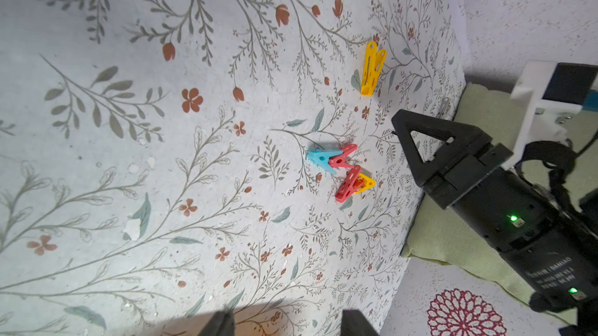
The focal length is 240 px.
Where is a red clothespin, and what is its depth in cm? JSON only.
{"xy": [352, 184], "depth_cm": 33.8}
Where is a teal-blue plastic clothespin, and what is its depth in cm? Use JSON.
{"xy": [318, 156], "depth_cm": 27.4}
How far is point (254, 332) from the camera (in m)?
0.308
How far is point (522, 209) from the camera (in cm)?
19.4
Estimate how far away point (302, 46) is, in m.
0.230
